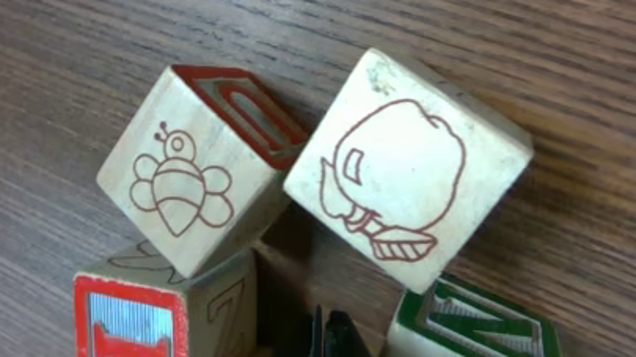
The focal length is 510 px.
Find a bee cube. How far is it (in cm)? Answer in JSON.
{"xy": [209, 143], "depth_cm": 9.2}
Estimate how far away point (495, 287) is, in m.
0.11
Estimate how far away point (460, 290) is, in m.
0.10
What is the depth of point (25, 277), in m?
0.16
